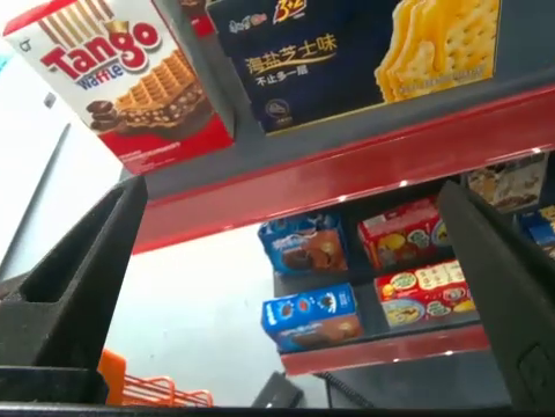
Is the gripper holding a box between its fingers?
No, there is nothing held between the gripper's fingers.
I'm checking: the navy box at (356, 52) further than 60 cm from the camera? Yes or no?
no
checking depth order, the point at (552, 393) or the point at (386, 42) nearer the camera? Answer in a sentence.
Of the point at (552, 393) and the point at (386, 42), the camera is closer to the point at (552, 393).
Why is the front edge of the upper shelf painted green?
The front edge of the upper shelf is red, not green.
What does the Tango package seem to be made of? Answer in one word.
Cardboard
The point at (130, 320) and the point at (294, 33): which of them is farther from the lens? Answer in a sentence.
Of the point at (130, 320) and the point at (294, 33), the one with the larger depth is the point at (130, 320).
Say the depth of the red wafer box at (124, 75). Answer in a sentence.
The red wafer box at (124, 75) is at a depth of 24.6 cm.
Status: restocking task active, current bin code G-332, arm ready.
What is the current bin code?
The current bin code is G-332.
